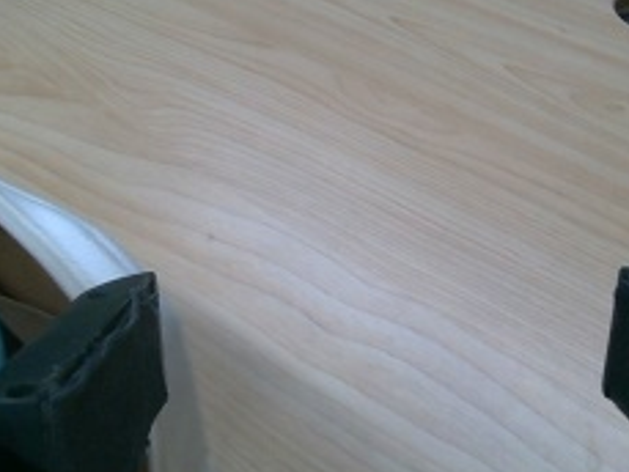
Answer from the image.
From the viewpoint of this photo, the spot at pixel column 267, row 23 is 14.2 inches away.
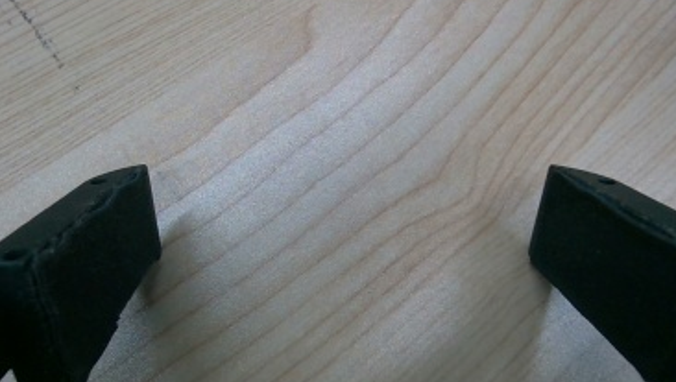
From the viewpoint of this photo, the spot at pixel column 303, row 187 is 4.1 inches away.
